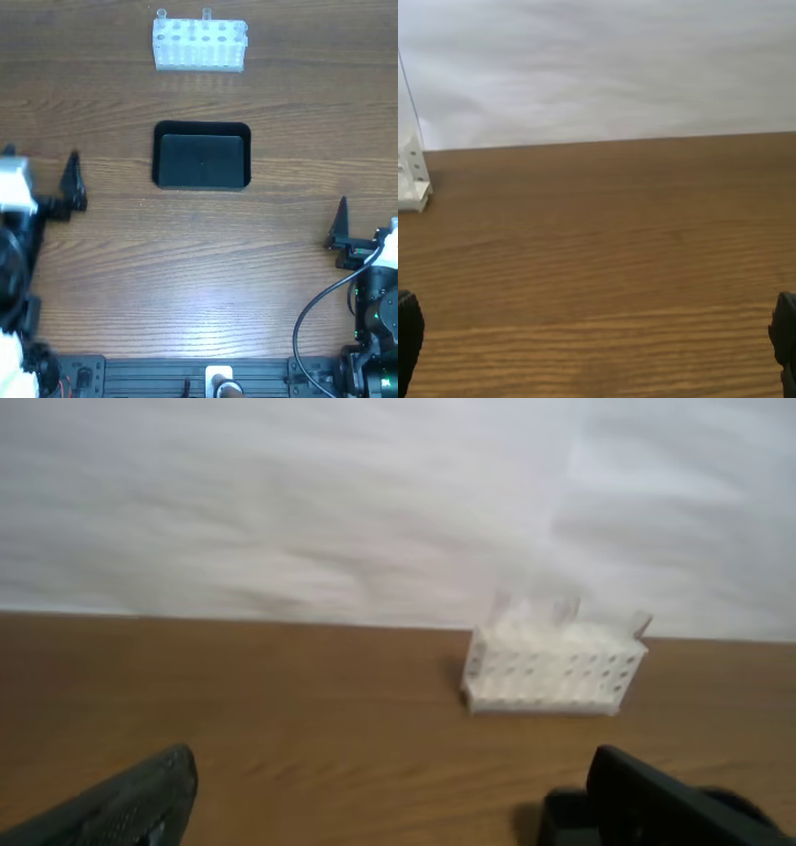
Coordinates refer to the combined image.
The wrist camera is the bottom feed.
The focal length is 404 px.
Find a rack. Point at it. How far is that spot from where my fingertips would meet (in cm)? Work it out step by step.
Where the fingertips would meet: at (391, 771), depth ≈ 9.7 cm
Rack: at (552, 667), depth ≈ 44.2 cm
Forward = object depth - fingertip depth = 44.2 - 9.7 = 34.5 cm
Right of the fingertips ≈ 17.8 cm
Down from the fingertips ≈ 1.3 cm
Total distance = √(forward² + right² + down²) = √(34.5² + 17.8² + 1.3²) = 38.8 cm
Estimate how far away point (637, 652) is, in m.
0.441
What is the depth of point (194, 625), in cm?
56.7
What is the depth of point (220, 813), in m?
0.315
